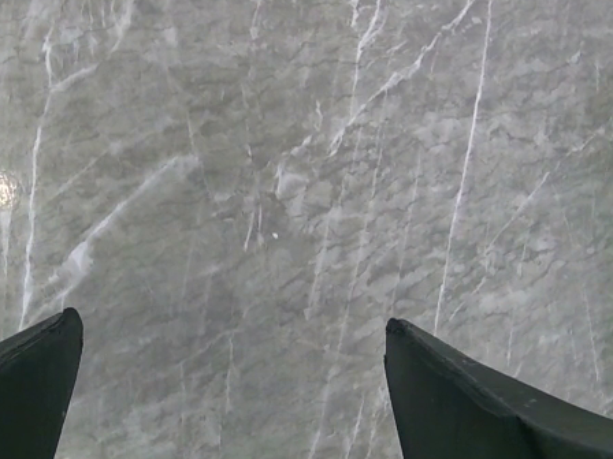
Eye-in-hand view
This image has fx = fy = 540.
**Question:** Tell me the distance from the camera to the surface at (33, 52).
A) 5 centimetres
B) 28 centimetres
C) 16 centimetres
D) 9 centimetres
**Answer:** B) 28 centimetres

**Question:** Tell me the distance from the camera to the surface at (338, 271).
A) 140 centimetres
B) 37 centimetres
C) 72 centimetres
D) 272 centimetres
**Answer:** B) 37 centimetres

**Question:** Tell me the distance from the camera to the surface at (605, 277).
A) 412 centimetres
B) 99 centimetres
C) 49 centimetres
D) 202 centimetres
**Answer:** C) 49 centimetres

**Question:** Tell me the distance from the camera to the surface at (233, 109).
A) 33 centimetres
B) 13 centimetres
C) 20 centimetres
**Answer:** A) 33 centimetres

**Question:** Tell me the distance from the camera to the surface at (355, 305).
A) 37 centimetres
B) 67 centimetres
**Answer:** A) 37 centimetres

